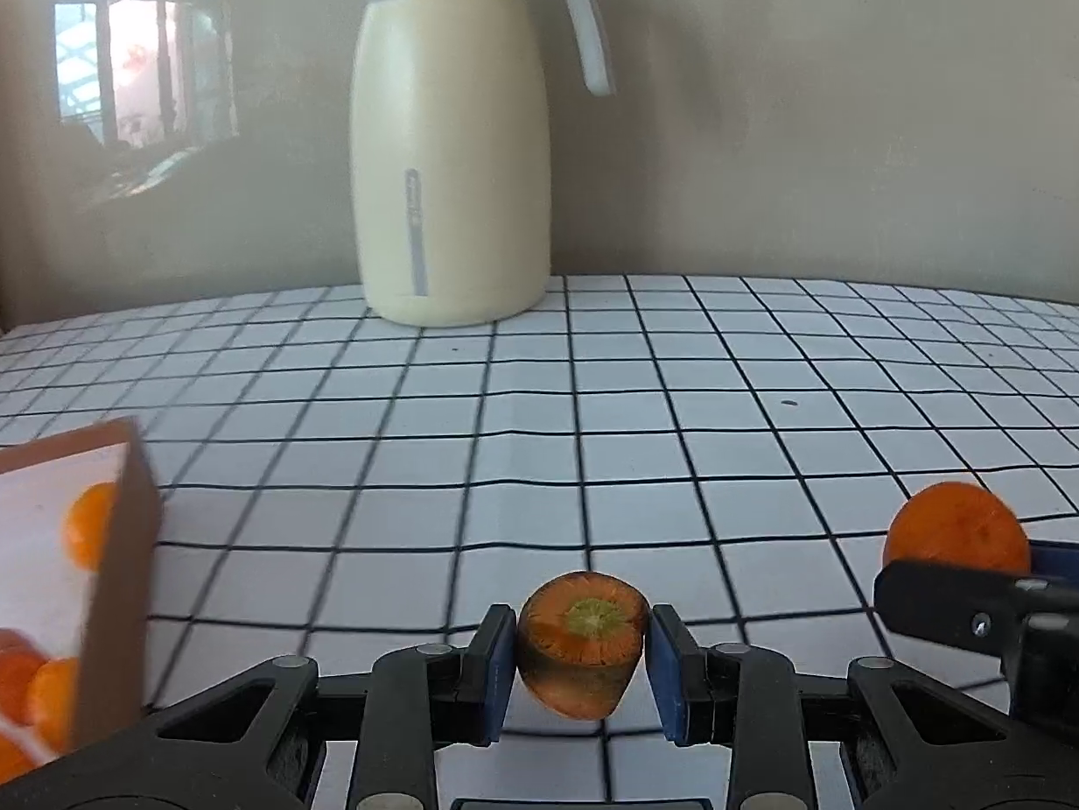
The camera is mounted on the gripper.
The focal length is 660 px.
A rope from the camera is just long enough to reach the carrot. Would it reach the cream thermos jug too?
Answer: no
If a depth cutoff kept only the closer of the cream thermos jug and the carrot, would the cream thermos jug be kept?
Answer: no
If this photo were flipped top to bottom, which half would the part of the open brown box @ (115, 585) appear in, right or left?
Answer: left
